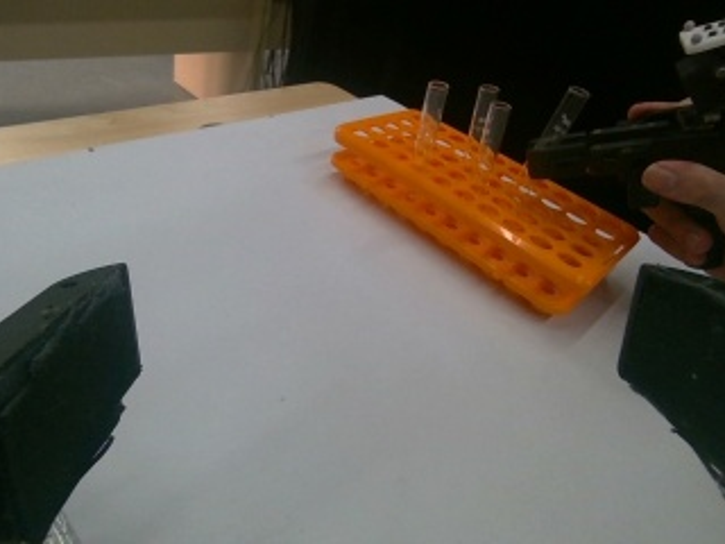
Distance of the point at column 476, row 415 from the lens?
Options: 52.9 centimetres | 98.4 centimetres | 28.4 centimetres
28.4 centimetres

The held tube seen at column 565, row 109 from the point at column 404, row 234, distance?
Options: 24.0 centimetres | 9.1 centimetres | 14.8 centimetres | 5.6 centimetres
14.8 centimetres

Identify the one closer to the camera: the point at column 207, row 107 or the held tube seen at column 565, row 109.
Options: the held tube seen at column 565, row 109 | the point at column 207, row 107
the held tube seen at column 565, row 109

How far from the camera would you say the point at column 227, row 200 is?
Options: 24.8 centimetres | 38.8 centimetres | 60.5 centimetres
38.8 centimetres

Depth estimate for the point at column 431, row 162, please.
Options: 42.6 centimetres | 9.2 centimetres | 19.8 centimetres
42.6 centimetres

The point at column 207, row 107 and the point at column 476, row 415: distance?
Options: 45.7 centimetres | 67.8 centimetres
45.7 centimetres

Looking at this photo, what's the depth of the point at column 297, row 62?
Options: 102.7 centimetres | 146.4 centimetres | 72.1 centimetres
146.4 centimetres

